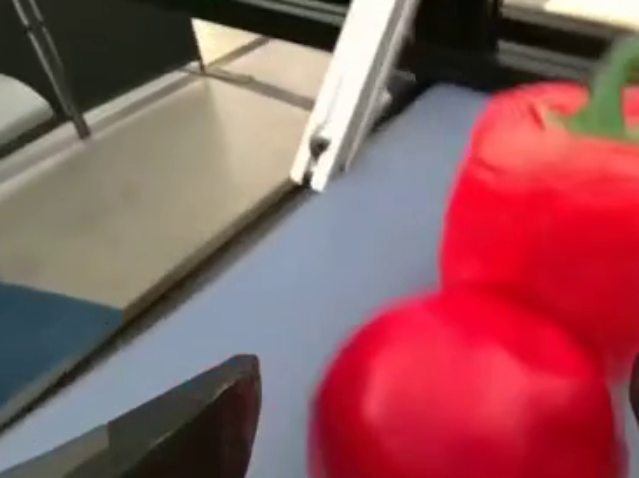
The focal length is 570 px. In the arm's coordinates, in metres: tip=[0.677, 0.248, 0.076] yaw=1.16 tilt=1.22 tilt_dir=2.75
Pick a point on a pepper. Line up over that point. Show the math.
Pepper: at (608, 206)
Going straight down, the gripper lands at: (444, 376)
Error right in the image: about 0.034 m
Error up in the image: about 0.025 m
Image right, in the arm's axes = (cos(yaw), sin(yaw)) = (cos(1.16), sin(1.16)) = (0.399, 0.917)
Image up, in the arm's axes = (-sin(yaw), cos(yaw)) = (-0.917, 0.399)
Move = error right * image right + error up * image up = 0.034 * (0.399, 0.917) + 0.025 * (-0.917, 0.399) = (-0.009, 0.041) m
New position = tip + move = (0.677, 0.248) + (-0.009, 0.041) = (0.668, 0.289) m
Length of the move = sqrt((-0.009)^2 + 0.041^2) = 0.042 m
Lined up before moving (within 0.02 m)? 0.042 >= 0.02, so no
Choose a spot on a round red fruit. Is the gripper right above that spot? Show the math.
Round red fruit: at (467, 433)
Going straight down, the gripper lands at: (444, 376)
Error right in the image: about 0.003 m
Error up in the image: about -0.016 m
Image right, in the arm's axes = (cos(yaw), sin(yaw)) = (cos(1.16), sin(1.16)) = (0.399, 0.917)
Image up, in the arm's axes = (-sin(yaw), cos(yaw)) = (-0.917, 0.399)
Move = error right * image right + error up * image up = 0.003 * (0.399, 0.917) + (-0.016) * (-0.917, 0.399) = (0.016, -0.004) m
New position = tip + move = (0.677, 0.248) + (0.016, -0.004) = (0.693, 0.244) m
Length of the move = sqrt(0.016^2 + (-0.004)^2) = 0.016 m
Lined up (within 0.02 m)? 0.016 < 0.02, so yes
